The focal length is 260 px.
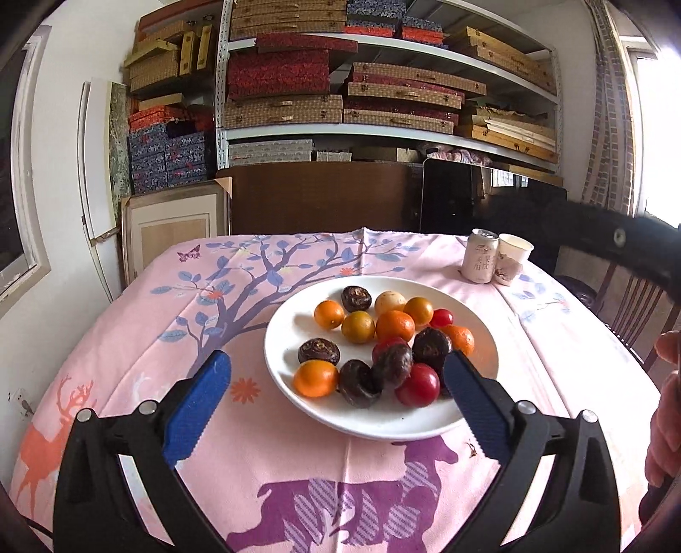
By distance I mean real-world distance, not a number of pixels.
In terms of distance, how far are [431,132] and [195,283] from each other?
1.160 m

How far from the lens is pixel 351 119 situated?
987 mm

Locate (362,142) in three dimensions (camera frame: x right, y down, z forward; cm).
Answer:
(13.0, -68.8, 117.9)

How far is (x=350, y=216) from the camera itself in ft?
3.794

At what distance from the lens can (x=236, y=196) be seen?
1088 millimetres

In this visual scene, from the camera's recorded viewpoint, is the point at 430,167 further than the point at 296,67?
Yes

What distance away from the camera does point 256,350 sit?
0.285 meters

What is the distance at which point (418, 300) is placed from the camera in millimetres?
302

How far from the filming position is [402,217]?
116.3cm

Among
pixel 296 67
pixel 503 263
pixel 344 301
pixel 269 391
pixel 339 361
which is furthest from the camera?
pixel 296 67

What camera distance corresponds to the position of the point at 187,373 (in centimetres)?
24.4

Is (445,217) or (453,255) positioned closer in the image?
(453,255)

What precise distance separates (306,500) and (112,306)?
41.5cm

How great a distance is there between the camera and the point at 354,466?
17.2 centimetres

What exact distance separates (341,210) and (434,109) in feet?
2.278

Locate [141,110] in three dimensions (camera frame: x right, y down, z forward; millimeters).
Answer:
(-1060, -923, 894)

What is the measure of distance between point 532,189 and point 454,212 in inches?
20.54

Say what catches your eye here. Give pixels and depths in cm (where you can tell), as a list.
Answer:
- paper cup [511,258]: 39.8 cm
- white plate [481,340]: 26.8 cm
- chair [630,315]
- drink can [480,255]: 41.2 cm
